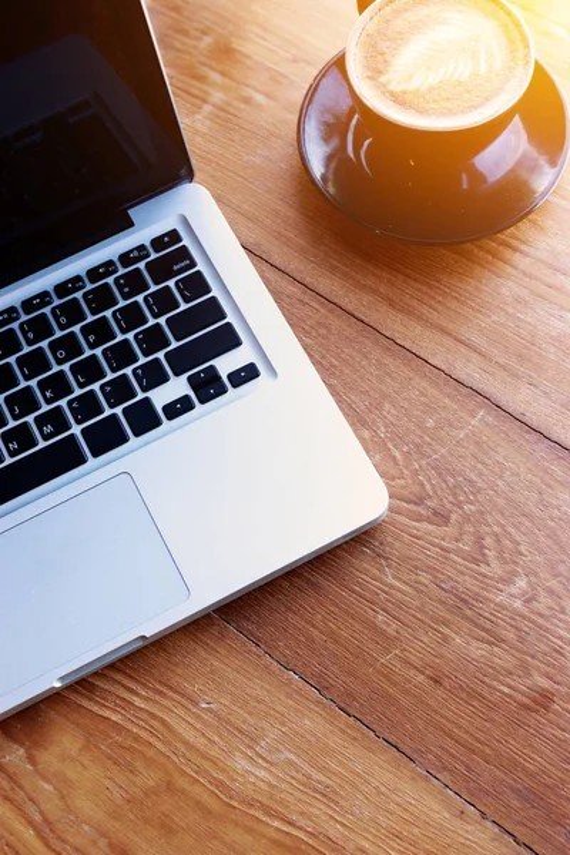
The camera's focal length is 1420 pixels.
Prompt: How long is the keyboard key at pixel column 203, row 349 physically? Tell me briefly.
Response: In real life, the keyboard key at pixel column 203, row 349 is about 1.5 in long.

